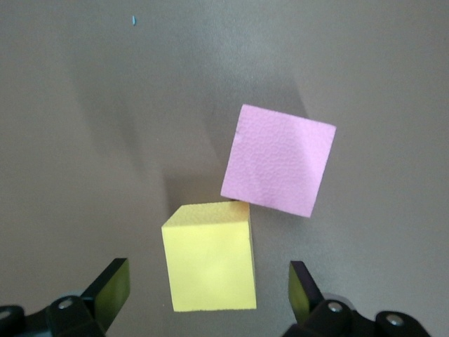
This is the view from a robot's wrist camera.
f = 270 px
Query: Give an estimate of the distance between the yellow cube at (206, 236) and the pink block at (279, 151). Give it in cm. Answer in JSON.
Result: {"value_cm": 7.5}
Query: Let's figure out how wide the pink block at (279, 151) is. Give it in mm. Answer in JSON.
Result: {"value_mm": 58}
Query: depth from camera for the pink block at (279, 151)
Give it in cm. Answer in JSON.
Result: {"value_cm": 16.9}
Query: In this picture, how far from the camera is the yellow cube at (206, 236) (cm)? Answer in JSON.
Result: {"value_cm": 18.5}
